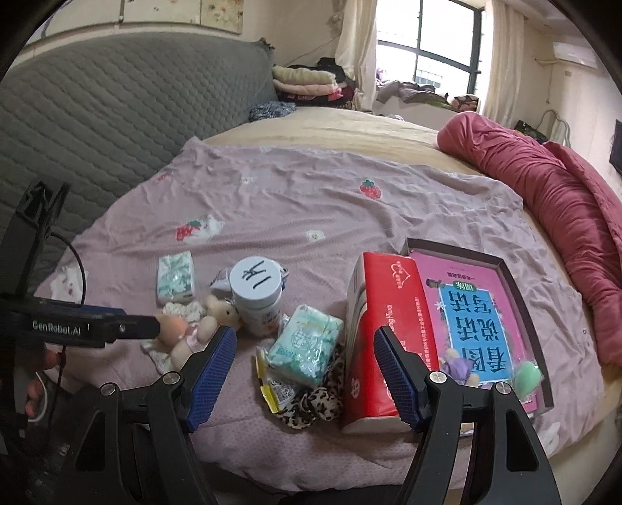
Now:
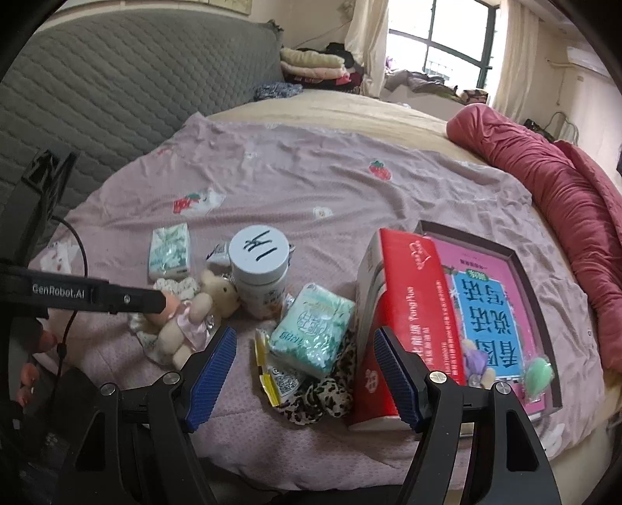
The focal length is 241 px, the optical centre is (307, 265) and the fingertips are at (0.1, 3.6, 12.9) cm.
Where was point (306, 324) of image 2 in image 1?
[299, 341]
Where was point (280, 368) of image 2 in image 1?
[277, 379]
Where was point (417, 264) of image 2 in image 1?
[397, 284]
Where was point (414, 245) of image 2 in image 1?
[395, 266]
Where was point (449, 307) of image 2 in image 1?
[427, 321]
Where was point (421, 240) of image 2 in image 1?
[402, 261]
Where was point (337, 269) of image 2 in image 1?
[329, 289]
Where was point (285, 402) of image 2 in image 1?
[283, 409]
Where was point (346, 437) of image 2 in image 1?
[340, 440]
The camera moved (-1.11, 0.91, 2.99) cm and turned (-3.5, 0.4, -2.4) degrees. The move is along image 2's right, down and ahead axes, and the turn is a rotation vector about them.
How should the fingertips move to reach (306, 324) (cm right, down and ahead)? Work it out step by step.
In image 1: (299, 341)
Lens distortion: too large to triangulate
Depth by eye ~ 19.3 cm
Right of the camera = (x - centre x) * depth / focal length = (306 - 307) * 19.3 / 241 = -0.1 cm
Down from the camera = (y - centre y) * depth / focal length = (324 - 265) * 19.3 / 241 = 4.7 cm
Offset = (right, down, depth) - fingertips = (-0.1, 4.7, 19.3) - (0.1, 3.6, 12.9) = (-0.2, 1.1, 6.4) cm
Between the fingers? no
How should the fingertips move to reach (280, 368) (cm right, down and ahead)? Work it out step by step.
In image 1: (277, 379)
Lens distortion: small
Corrected for the turn = (277, 379) rotated by (3.5, -0.4, 2.4) degrees = (272, 360)
Disparity in x = 272 - 280 = -8 px, too small to triangulate
Depth by eye ~ 19.0 cm
Right of the camera ~ -2.3 cm
Down from the camera ~ 8.7 cm
Offset = (right, down, depth) - fingertips = (-2.3, 8.7, 19.0) - (0.1, 3.6, 12.9) = (-2.4, 5.1, 6.1) cm
Between the fingers? no
